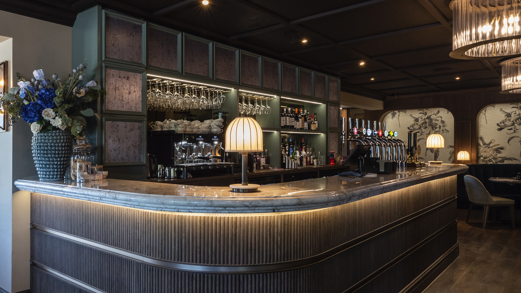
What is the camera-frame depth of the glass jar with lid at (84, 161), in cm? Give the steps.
Edge pixels: (85, 137), (76, 181)
Actual size across the view ~ 32.9 cm
Size in pixels = sqrt((85 - 76)**2 + (181 - 137)**2) = 45 px
Focal length ~ 420 px
Depth = focal length * actual size / size in pixels = 420 * 32.9 / 45 = 307.1 cm
